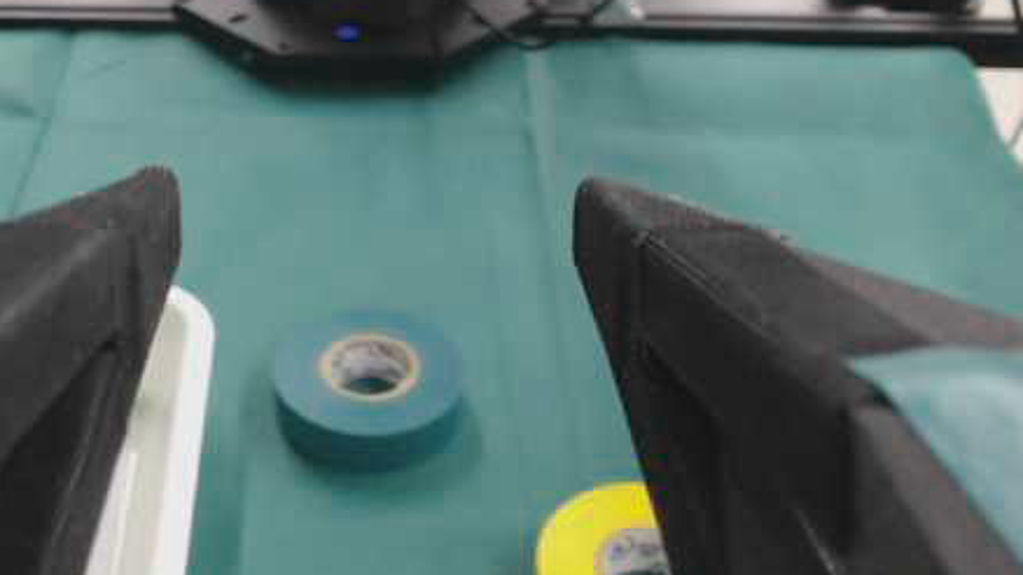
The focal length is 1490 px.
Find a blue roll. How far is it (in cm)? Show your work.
Position in the image: (365, 377)
Edge pixels: (276, 390), (461, 390)
Size in pixels = 461 - 276 = 185 px
Actual size: about 6.7 cm
Distance = focal length * actual size / size in pixels = 1490 * 6.7 / 185 = 54.0 cm
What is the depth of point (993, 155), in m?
0.74
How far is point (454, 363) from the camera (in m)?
0.56
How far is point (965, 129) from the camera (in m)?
0.76
